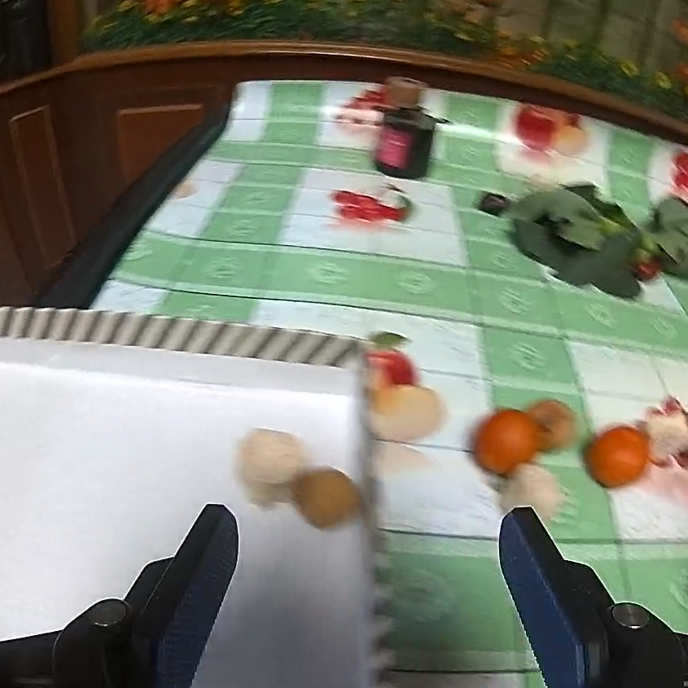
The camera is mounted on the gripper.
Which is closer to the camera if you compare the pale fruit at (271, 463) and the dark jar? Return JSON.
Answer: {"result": "pale fruit"}
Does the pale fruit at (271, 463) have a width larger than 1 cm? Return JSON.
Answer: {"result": true}
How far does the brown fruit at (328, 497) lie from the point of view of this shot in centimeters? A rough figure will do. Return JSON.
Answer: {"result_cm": 19}
